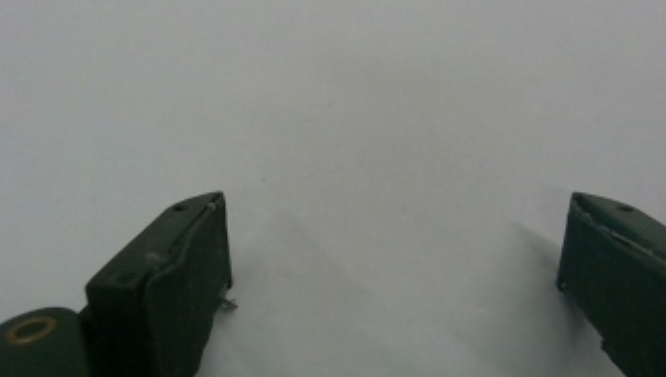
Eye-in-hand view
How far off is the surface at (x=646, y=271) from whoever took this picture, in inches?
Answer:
2.5 in
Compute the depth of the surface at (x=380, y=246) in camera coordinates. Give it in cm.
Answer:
11.2 cm
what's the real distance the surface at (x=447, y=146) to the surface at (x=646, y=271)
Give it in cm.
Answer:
6.7 cm
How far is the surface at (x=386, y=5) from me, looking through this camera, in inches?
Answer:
6.0 in
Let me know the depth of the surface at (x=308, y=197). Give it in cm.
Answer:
11.9 cm
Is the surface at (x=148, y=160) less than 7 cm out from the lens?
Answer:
no
